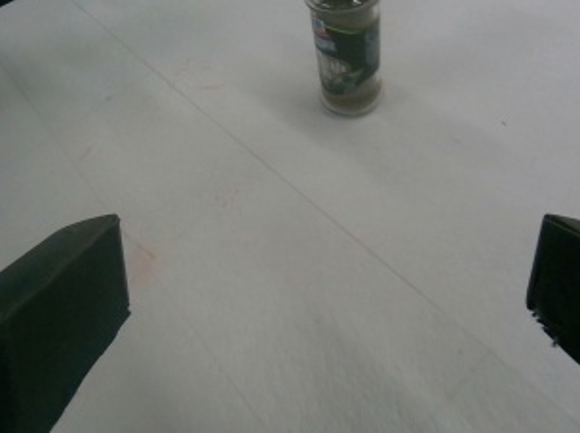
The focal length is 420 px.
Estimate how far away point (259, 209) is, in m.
0.240
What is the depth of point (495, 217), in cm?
21.3
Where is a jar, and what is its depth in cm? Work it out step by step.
Position in the image: (343, 56)
Endpoints: (314, 47), (379, 47)
Apparent span = 379 − 314 = 65 px
Actual span ≈ 3.6 cm
Distance from the camera = focal length × actual span / apparent span = 420 × 3.6 / 65 = 23.3 cm
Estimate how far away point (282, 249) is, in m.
0.223
